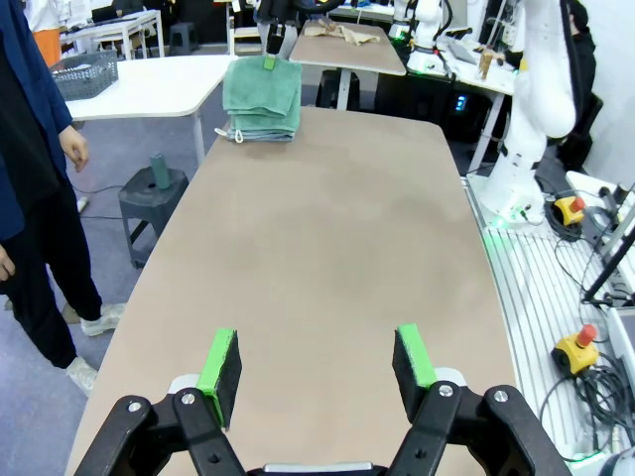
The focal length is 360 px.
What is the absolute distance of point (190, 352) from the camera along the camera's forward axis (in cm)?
46.0

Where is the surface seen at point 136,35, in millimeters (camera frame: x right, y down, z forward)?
(-1931, -2263, 3081)

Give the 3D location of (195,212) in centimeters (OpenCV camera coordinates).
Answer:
(-22.7, -6.2, 65.7)

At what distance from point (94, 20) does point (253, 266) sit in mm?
3815

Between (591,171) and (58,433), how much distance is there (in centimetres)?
396.1

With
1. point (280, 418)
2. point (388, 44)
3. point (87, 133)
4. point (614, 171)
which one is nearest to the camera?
point (280, 418)

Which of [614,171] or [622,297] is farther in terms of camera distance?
[614,171]

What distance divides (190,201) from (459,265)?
0.521 meters

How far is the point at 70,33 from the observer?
2.421 meters

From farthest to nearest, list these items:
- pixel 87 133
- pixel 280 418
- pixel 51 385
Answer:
pixel 87 133 → pixel 51 385 → pixel 280 418

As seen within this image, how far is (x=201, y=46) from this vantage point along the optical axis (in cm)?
404.4

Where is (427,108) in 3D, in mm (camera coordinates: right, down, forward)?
(647, -793, 1926)

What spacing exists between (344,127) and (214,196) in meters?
0.421

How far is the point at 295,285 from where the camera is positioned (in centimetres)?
55.5

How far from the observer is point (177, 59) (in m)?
1.340

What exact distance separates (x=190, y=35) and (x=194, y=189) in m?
4.100

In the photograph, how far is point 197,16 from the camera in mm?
3740

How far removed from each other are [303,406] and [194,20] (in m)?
4.793

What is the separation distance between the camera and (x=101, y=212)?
1947 mm

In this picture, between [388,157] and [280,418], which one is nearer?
[280,418]

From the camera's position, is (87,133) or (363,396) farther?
(87,133)

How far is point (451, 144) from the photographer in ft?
8.770

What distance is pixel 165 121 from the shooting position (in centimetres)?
274.7
